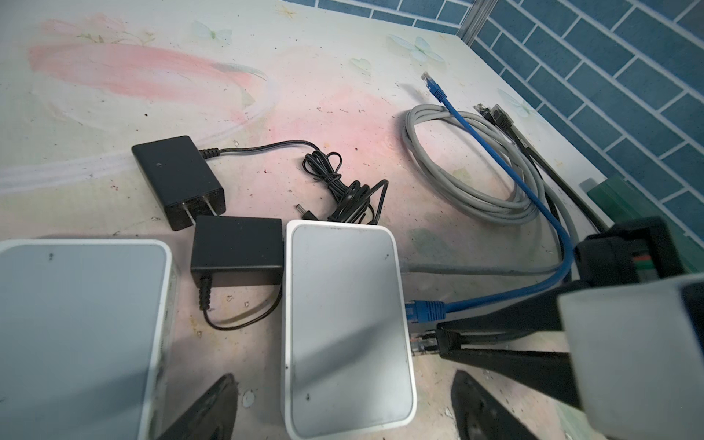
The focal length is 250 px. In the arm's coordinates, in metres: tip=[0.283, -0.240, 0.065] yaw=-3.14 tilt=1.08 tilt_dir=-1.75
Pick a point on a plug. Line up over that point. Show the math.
Plug: at (187, 188)
Going straight down, the gripper lands at: (318, 391)
Error right in the image ≈ -0.087 m
Error up in the image ≈ 0.100 m
Image right, in the arm's axes = (cos(yaw), sin(yaw)) = (cos(-3.14), sin(-3.14)) = (-1.000, -0.002)
Image up, in the arm's axes = (-sin(yaw), cos(yaw)) = (0.002, -1.000)
Move = error right × image right + error up × image up = -0.087 × (-1.000, -0.002) + 0.100 × (0.002, -1.000) = (0.087, -0.100) m
New position = tip + move = (0.283, -0.240) + (0.087, -0.100) = (0.370, -0.340) m
Length of the move = √(0.087² + (-0.100)²) = 0.133 m
Already lined up (within 0.02 m)? 0.133 ≥ 0.02, so no
